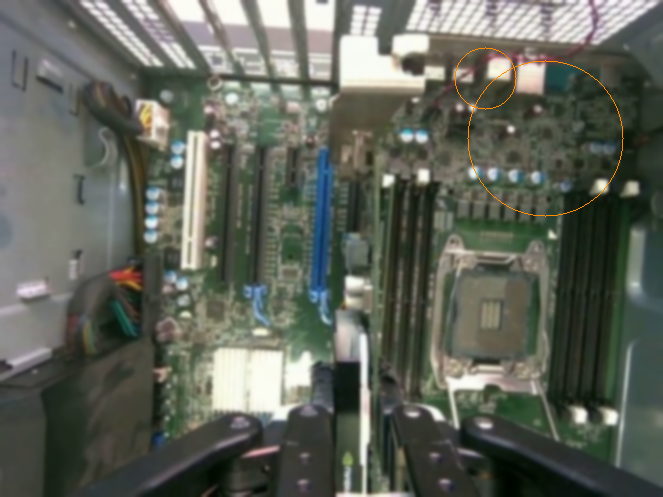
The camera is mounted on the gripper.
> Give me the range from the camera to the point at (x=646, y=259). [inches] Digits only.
10
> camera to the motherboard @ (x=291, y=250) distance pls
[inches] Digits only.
11
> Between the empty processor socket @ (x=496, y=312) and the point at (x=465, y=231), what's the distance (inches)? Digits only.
2
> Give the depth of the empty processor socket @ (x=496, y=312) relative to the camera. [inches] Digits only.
11
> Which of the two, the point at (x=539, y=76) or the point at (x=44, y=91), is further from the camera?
point at (x=539, y=76)
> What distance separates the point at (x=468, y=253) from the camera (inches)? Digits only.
11
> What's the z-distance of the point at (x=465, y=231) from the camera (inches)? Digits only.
11
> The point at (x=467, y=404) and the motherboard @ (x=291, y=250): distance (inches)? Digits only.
6
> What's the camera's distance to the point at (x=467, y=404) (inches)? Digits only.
11
